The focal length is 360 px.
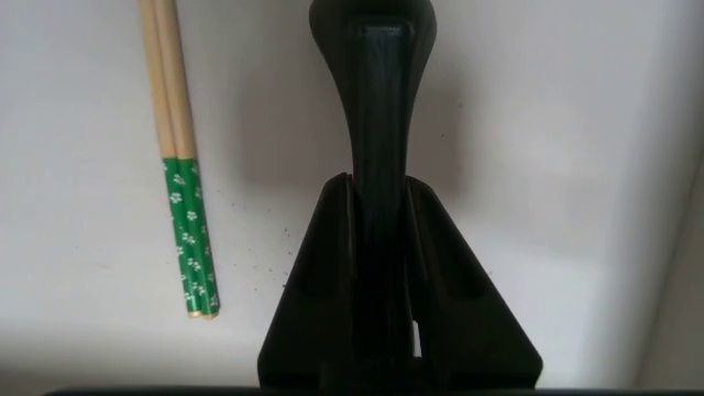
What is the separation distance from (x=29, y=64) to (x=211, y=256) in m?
0.12

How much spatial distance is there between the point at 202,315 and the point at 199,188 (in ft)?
0.21

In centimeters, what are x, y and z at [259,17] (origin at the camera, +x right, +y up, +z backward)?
(-4.0, 7.9, -15.5)

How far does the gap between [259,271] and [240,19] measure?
11.8 centimetres

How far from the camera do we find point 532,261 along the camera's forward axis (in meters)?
0.17

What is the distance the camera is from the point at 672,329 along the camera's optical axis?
16.8 centimetres

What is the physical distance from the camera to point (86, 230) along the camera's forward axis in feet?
0.58

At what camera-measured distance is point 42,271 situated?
17.8cm

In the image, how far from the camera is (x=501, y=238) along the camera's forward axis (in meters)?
0.17

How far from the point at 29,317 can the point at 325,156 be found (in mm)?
174

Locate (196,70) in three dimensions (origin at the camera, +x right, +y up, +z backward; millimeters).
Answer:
(-71, 58, -164)

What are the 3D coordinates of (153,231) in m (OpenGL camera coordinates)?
(-0.098, -0.016, -0.177)

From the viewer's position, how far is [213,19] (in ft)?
0.52

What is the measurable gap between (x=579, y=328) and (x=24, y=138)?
28.6cm

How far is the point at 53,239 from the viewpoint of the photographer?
175 mm

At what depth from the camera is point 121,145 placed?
169 millimetres

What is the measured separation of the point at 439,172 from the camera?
15.9 cm
